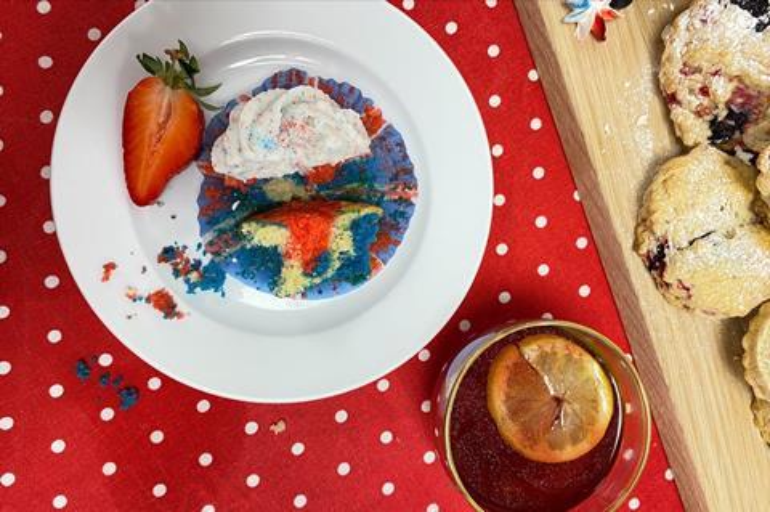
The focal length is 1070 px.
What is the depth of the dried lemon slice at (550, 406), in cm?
44.3
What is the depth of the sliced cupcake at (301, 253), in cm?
46.0
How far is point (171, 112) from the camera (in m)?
0.437
